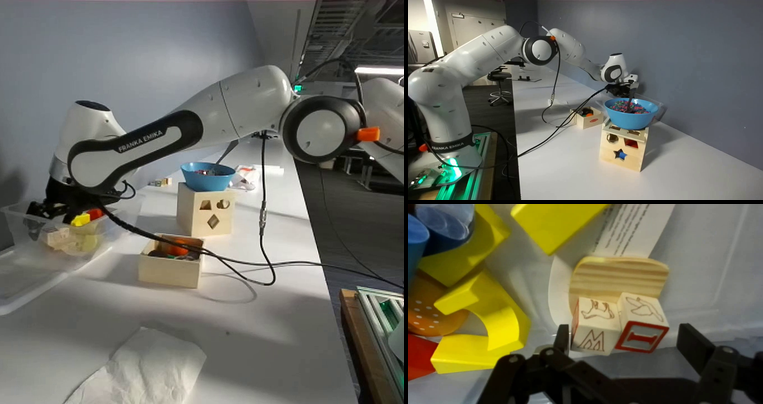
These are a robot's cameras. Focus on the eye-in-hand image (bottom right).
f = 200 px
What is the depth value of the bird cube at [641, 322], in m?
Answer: 0.130
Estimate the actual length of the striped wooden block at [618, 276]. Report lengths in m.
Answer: 0.068
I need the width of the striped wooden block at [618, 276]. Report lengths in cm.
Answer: 2.9
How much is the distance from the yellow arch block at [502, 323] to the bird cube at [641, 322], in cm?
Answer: 10.6
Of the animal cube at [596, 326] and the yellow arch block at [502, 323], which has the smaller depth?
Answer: animal cube
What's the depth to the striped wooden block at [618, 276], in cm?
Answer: 14.3
